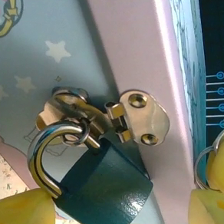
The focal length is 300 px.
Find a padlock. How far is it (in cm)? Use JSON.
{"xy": [103, 190], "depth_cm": 8.9}
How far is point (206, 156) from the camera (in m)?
0.107
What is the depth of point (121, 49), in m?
0.072
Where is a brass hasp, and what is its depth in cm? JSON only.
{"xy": [136, 118], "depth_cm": 8.4}
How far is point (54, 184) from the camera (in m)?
0.085
